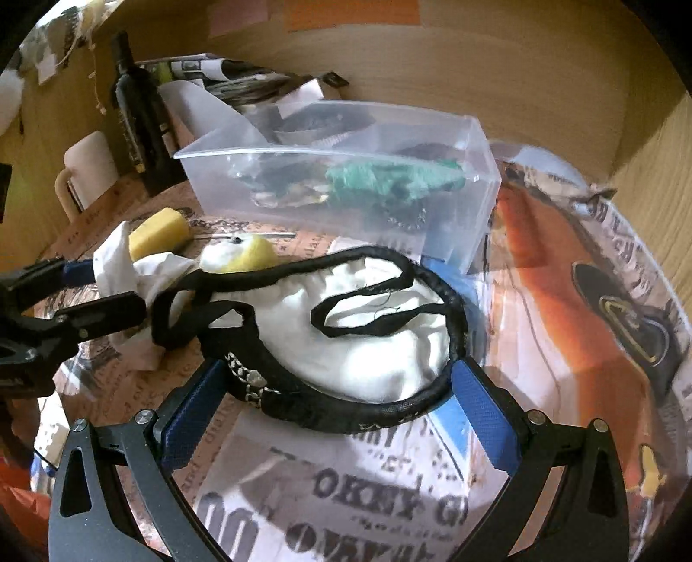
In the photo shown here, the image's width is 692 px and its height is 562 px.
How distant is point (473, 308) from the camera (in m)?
0.15

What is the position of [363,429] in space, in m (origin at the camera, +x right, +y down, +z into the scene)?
(0.010, 0.061, 0.101)

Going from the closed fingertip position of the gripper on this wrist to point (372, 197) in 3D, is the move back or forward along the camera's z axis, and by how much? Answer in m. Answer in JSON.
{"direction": "forward", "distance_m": 0.034}

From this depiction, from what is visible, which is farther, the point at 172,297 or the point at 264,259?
the point at 264,259

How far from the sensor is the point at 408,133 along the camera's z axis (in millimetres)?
258

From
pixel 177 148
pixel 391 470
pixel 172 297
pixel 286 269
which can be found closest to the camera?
pixel 391 470

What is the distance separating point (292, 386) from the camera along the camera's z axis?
10.4 cm

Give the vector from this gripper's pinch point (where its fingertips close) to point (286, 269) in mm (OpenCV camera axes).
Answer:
(-30, -46, 14)

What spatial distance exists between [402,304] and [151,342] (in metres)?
0.13

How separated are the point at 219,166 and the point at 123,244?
0.10 m

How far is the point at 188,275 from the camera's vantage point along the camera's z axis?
0.398ft

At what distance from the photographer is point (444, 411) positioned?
0.11 meters

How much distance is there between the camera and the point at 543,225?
212mm

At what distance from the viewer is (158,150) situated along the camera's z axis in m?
0.28

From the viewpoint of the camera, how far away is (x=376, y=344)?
0.12 metres

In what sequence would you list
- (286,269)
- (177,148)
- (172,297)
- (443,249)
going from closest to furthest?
(172,297) → (286,269) → (443,249) → (177,148)

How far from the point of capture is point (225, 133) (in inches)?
9.14

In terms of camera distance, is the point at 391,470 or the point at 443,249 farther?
the point at 443,249

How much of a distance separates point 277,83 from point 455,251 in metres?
0.33

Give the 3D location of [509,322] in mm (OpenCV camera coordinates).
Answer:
(104, 22, 139)

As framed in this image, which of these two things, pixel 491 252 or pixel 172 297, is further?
pixel 491 252

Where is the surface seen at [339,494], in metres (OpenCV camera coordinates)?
(0.000, 0.084, 0.084)

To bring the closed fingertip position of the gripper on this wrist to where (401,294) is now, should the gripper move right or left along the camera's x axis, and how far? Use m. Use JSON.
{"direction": "right", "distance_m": 0.031}

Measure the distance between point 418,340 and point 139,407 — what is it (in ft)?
0.50

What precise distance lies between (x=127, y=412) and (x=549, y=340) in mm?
253

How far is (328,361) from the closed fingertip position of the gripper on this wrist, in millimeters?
16

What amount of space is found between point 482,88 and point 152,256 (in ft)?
1.34
